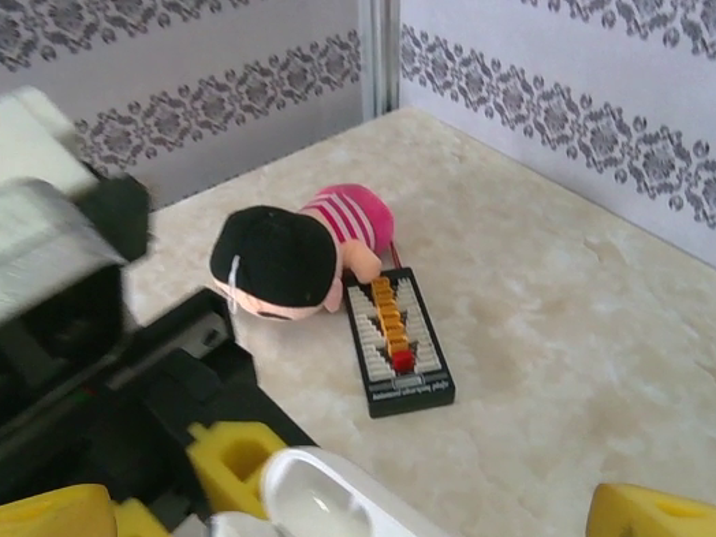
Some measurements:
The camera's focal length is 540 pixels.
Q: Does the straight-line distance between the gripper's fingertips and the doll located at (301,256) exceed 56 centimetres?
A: no
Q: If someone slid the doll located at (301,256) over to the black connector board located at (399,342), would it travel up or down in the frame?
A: down
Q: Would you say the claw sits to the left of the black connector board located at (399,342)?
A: yes
